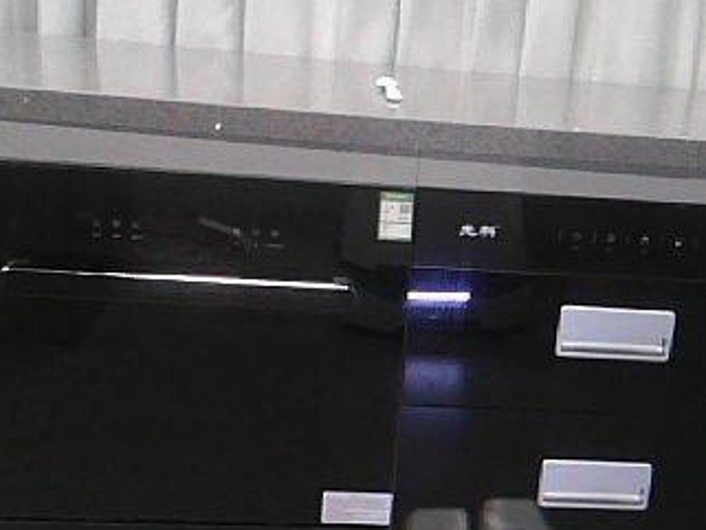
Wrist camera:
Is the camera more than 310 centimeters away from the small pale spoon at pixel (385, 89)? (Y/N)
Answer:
N
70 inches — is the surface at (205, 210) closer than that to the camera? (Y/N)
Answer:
Y
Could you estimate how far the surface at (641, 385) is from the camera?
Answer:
Maybe 151.0 centimeters.
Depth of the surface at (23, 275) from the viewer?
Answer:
Maybe 143.7 centimeters.
